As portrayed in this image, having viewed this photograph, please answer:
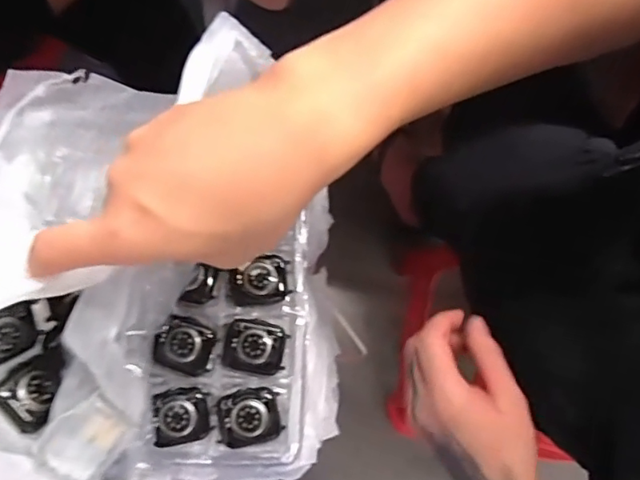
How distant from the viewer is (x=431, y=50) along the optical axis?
22.3 centimetres

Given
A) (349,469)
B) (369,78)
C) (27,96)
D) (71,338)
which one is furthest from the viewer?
(349,469)

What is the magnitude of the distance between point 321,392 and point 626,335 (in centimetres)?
25.2

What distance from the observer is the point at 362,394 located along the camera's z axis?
1.008 meters

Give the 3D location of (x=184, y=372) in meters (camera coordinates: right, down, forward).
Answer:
(-0.098, 0.095, 0.390)

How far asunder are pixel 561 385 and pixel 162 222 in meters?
0.361

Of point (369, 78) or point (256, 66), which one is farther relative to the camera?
point (256, 66)

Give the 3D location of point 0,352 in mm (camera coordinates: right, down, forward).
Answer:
(-186, 65, 308)

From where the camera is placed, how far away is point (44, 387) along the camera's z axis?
326 mm

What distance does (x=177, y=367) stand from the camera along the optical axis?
1.276 ft

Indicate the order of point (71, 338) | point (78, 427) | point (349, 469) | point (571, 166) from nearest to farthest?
point (71, 338)
point (78, 427)
point (571, 166)
point (349, 469)

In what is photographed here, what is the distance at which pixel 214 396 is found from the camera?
385mm

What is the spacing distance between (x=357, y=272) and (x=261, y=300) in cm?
61.7

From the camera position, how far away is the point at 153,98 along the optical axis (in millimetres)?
447

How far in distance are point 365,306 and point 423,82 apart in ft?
2.741

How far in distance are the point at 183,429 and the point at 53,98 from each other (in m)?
0.274

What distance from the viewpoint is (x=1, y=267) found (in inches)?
11.63

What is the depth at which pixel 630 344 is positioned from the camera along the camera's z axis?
1.426ft

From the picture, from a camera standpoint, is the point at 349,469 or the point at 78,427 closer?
the point at 78,427

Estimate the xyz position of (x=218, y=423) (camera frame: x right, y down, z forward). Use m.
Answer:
(-0.072, 0.129, 0.381)

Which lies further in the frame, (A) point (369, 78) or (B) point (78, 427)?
(B) point (78, 427)

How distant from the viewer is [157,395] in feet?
1.251

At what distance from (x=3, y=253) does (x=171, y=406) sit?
0.150 meters
